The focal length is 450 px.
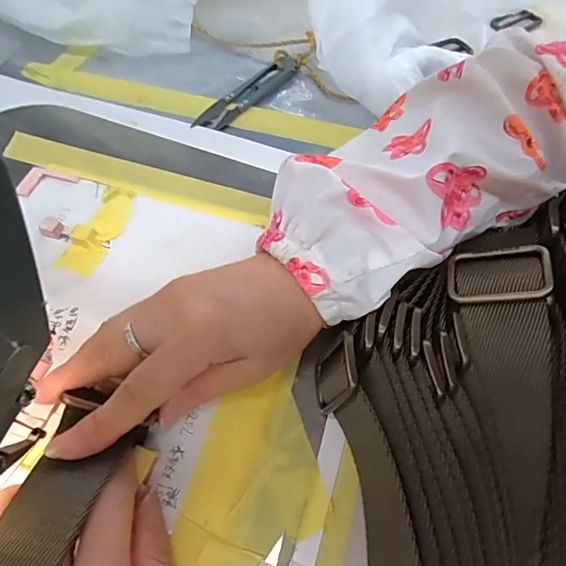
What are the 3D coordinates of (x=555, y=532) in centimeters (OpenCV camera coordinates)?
(10.1, 9.3, 16.6)

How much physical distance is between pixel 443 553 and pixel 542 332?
0.326 ft

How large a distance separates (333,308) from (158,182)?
165 mm

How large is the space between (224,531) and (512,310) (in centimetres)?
16.2

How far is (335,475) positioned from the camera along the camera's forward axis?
0.21 metres

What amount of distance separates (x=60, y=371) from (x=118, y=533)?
7.8 centimetres

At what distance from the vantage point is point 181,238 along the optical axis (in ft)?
0.94

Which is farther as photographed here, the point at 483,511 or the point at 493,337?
the point at 493,337

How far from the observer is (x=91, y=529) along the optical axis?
0.538 ft

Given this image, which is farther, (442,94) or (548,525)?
(442,94)

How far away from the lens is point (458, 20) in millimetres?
398

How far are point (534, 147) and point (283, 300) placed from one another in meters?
0.14

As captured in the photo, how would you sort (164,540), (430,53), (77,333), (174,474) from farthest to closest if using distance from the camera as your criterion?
1. (430,53)
2. (77,333)
3. (174,474)
4. (164,540)

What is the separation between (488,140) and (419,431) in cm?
14.3

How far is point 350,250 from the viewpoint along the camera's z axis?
20.3 centimetres

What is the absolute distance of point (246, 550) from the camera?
0.19 meters

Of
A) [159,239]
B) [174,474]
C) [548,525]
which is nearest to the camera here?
[548,525]

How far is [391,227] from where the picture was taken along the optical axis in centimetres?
19.6

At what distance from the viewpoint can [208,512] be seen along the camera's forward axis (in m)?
0.20

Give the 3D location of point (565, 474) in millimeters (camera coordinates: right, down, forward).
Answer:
(111, 75, 175)

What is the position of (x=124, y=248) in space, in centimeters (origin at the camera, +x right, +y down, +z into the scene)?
(-9.9, -2.1, 27.9)

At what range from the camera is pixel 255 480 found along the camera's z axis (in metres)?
0.21
